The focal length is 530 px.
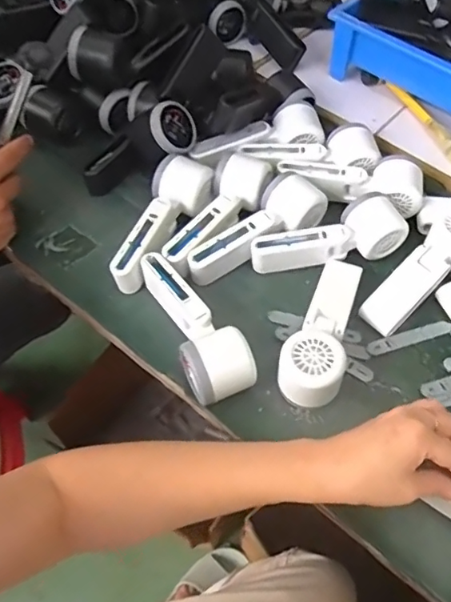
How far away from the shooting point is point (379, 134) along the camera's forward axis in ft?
2.21

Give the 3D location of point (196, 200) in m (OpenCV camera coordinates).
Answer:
(-0.030, -0.111, 0.595)

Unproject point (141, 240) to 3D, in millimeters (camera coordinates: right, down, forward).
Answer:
(-83, -62, 557)

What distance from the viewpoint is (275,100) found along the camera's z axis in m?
0.66

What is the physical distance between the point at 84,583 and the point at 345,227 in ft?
3.00

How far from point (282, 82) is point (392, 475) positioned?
52.6 cm

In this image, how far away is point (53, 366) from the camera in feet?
4.40

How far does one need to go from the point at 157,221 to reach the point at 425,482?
1.195 ft

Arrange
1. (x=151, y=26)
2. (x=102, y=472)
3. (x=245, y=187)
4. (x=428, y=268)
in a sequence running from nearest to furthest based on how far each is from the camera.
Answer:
1. (x=102, y=472)
2. (x=428, y=268)
3. (x=245, y=187)
4. (x=151, y=26)

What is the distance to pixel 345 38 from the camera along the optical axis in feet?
2.25

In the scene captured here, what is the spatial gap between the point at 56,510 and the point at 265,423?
0.19m

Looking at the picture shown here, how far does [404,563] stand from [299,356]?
0.18 meters

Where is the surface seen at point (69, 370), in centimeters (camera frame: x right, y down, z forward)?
(-37.4, 16.8, 135.7)

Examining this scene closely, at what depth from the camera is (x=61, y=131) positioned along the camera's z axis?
0.67m

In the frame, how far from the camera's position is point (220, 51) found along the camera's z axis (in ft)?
2.14

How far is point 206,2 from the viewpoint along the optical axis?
0.73 meters

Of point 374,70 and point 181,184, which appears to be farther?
point 374,70

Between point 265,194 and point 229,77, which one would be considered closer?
point 265,194

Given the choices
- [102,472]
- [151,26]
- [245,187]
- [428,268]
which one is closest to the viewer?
[102,472]

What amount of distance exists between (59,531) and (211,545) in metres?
0.81

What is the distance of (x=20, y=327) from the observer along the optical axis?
2.709ft

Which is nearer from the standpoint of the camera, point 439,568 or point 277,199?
point 439,568

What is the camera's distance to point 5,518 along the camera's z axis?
0.36 meters
